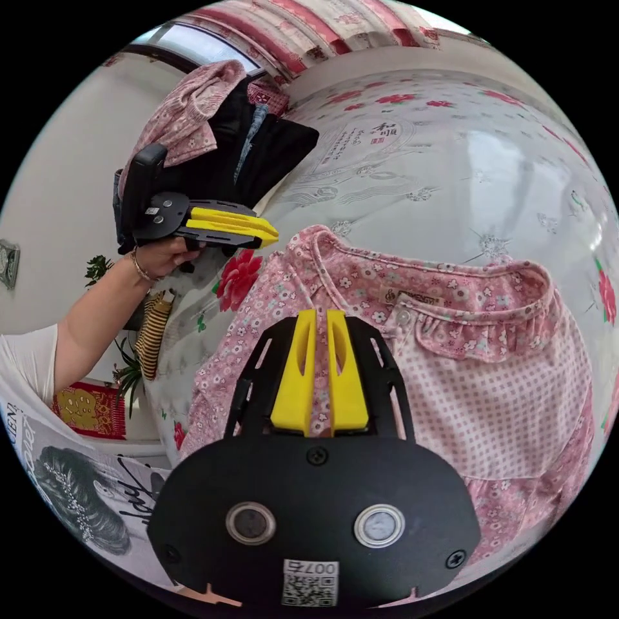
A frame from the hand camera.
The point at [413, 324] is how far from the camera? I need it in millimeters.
It's about 143 millimeters away.
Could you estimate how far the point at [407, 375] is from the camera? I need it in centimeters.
It's about 13.6 centimeters away.
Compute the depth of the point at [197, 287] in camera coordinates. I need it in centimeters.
I'd say 43.6 centimeters.
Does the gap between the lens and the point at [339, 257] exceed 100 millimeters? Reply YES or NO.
YES.
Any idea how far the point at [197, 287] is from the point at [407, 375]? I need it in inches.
Roughly 20.0 inches.
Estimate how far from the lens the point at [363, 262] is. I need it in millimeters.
Looks like 168 millimeters.
